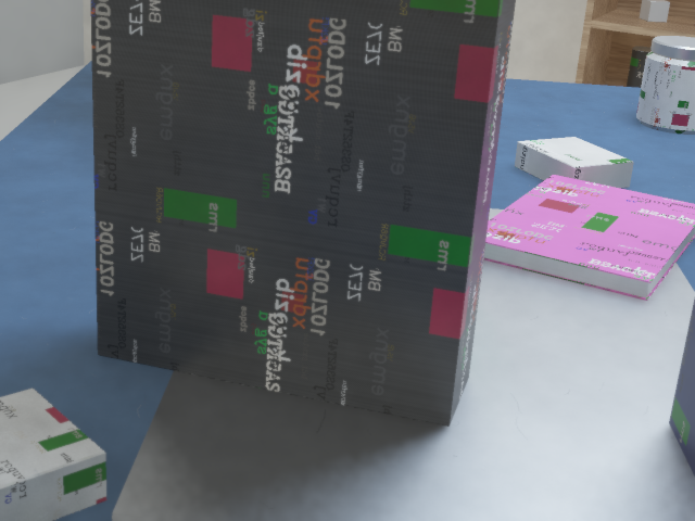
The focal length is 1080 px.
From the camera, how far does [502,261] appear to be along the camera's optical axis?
0.801 meters

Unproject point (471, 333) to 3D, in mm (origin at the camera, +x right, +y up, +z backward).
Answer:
(70, -41, -603)

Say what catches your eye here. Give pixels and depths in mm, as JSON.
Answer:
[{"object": "box", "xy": [573, 161], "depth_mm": 982}, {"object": "book", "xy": [593, 234], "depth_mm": 831}]

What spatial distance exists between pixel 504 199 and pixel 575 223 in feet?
0.346

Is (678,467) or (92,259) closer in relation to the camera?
(678,467)

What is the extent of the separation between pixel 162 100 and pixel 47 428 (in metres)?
0.175

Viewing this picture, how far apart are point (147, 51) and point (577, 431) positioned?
30.1cm

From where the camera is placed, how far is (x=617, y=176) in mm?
993

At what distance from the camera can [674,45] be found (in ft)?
3.891

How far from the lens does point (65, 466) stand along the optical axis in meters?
0.470

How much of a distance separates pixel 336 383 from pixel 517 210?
0.343 meters

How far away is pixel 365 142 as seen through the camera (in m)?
0.531

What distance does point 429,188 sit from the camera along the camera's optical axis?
530 millimetres

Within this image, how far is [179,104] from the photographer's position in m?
0.552

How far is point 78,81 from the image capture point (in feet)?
4.092

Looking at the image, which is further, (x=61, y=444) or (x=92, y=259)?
(x=92, y=259)

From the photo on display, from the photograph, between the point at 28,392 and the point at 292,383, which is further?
the point at 292,383

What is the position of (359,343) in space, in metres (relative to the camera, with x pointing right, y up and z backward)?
(0.007, -0.044, -0.571)
